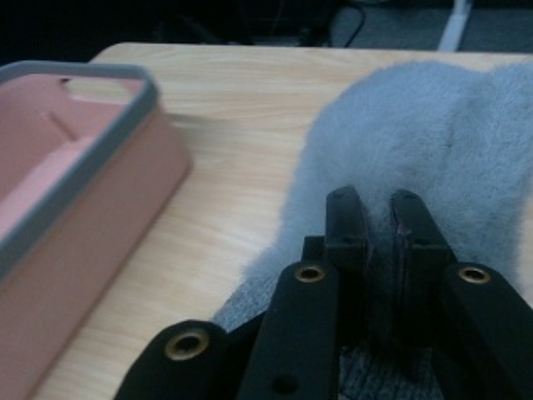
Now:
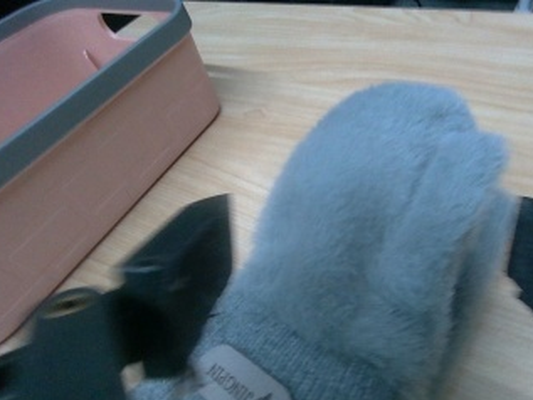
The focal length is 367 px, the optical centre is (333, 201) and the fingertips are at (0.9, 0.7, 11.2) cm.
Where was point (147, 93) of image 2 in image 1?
[126, 164]
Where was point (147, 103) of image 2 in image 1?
[127, 173]
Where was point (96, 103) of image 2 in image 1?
[84, 184]
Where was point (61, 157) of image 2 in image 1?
[55, 239]
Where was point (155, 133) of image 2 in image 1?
[136, 198]
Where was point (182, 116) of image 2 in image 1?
[158, 177]
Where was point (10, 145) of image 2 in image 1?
[12, 239]
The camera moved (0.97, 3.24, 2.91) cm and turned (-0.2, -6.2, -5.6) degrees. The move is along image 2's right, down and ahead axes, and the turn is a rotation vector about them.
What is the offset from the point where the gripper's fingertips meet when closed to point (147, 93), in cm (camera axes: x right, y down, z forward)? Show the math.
In image 1: (126, 164)
Lens distortion: small
With the camera's turn undone = (126, 164) rotated by (0.2, 6.2, 5.6) degrees = (180, 148)
Disparity in y = 148 - 93 = 55 px
Pixels from centre = 148 - 201 = -53 px
Depth = (focal length * move down - pixels from centre * move ahead) / disparity = (367 * 3.24 - (-53) * 2.91) / 55 = (1189.08 - (-154.23)) / 55 = 1343.31 / 55 = 24.4 cm
Right of the camera: about -12.5 cm
Down from the camera: about -7.3 cm
Offset = (right, down, depth) - fingertips = (-12.5, -7.3, 24.4) - (0.9, 0.7, 11.2) = (-13.4, -8.0, 13.2) cm
Would the fingertips close on that exact spot? no
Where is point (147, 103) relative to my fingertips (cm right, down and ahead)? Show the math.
In image 1: (127, 173)
Lens distortion: small
With the camera's turn undone = (127, 173) rotated by (0.2, 6.2, 5.6) degrees = (180, 156)
Disparity in y = 156 - 103 = 53 px
Pixels from centre = 156 - 201 = -45 px
Depth = (focal length * move down - pixels from centre * move ahead) / disparity = (367 * 3.24 - (-45) * 2.91) / 53 = (1189.08 - (-130.95)) / 53 = 1320.03 / 53 = 24.9 cm
Right of the camera: about -12.8 cm
Down from the camera: about -6.7 cm
Offset = (right, down, depth) - fingertips = (-12.8, -6.7, 24.9) - (0.9, 0.7, 11.2) = (-13.7, -7.4, 13.7) cm
Would the fingertips close on that exact spot? no
